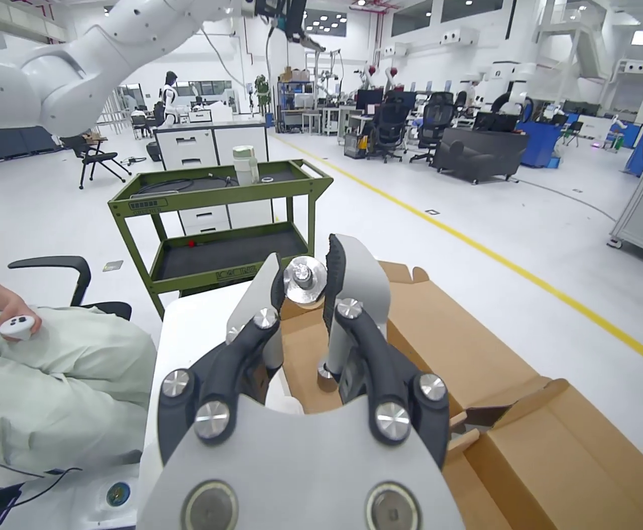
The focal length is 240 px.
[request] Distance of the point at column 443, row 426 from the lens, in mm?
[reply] 61
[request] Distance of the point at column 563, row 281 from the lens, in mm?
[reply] 1485
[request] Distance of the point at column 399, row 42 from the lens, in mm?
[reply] 5993
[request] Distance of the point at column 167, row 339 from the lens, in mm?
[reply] 516
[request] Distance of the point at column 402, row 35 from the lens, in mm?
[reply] 5998
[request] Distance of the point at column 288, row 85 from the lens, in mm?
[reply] 5591
